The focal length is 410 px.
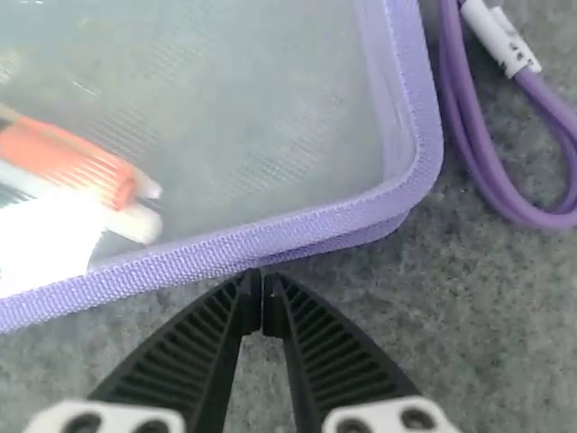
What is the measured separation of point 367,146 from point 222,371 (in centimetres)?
9.0

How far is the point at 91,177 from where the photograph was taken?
0.468ft

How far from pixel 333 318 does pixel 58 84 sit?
0.128 m

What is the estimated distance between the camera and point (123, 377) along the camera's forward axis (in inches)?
3.30

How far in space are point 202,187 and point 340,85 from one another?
0.203 ft

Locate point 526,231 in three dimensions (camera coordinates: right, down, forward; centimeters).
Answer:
(7.9, 0.5, 14.1)

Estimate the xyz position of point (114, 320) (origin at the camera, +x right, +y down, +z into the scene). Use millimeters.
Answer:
(-60, 34, 136)

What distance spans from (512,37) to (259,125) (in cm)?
9.8

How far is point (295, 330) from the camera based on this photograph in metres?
0.101

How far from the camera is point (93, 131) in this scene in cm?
14.5

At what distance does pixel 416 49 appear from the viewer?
14.3cm

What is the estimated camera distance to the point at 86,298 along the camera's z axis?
12.7cm

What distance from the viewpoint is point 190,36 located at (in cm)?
15.0

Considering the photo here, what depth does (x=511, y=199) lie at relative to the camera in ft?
0.454

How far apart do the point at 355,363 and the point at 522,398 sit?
8.0 centimetres

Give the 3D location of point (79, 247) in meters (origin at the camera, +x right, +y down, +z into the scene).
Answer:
(-0.074, 0.010, 0.139)

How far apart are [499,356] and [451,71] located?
0.099m

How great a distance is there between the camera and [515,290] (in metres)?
0.138
